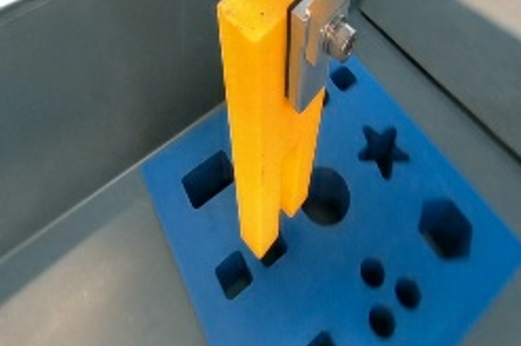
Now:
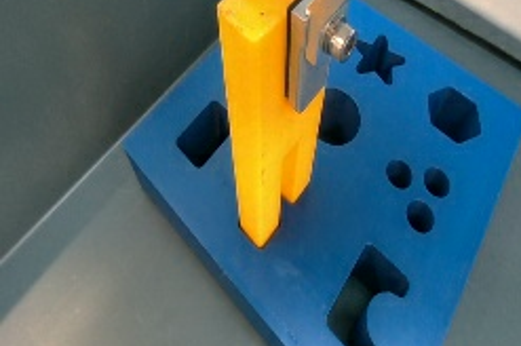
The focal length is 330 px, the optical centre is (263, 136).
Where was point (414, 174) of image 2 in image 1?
[387, 276]
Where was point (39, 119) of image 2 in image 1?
[82, 128]
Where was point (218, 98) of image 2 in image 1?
[224, 148]
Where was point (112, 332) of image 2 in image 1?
[107, 322]
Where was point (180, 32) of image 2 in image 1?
[212, 74]
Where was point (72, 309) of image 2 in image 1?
[82, 291]
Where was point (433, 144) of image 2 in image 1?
[415, 253]
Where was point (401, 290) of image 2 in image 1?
out of view
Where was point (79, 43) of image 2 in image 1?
[122, 73]
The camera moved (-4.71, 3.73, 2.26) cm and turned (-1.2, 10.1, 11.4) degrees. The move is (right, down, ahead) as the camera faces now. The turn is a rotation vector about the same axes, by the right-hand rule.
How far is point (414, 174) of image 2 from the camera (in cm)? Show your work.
Match in image 1: (387, 276)
Lens distortion: small, but non-square pixels can throw off triangulation
Depth by eye ≈ 23.5 cm
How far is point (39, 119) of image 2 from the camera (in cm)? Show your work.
Match in image 1: (82, 128)
Lens distortion: small
With the camera's turn undone = (82, 128) rotated by (1.2, -10.1, -11.4) degrees = (-1, 166)
Parallax in y = 166 - 119 = 47 px
Pixels from centre = 166 - 136 = 30 px
Depth = (focal length · move down - pixels from centre · move ahead) / parallax = (330 · 3.73 - 30 · 2.26) / 47 = (1230.9 - 67.8) / 47 = 1163.1 / 47 = 24.7 cm
